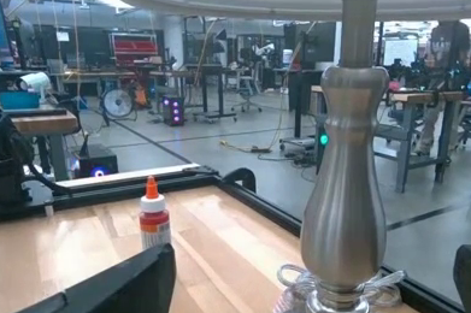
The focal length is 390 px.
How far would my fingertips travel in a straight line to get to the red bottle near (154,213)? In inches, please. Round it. Approx. 15 in
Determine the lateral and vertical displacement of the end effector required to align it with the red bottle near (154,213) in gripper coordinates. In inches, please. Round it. 6 in left; 4 in down
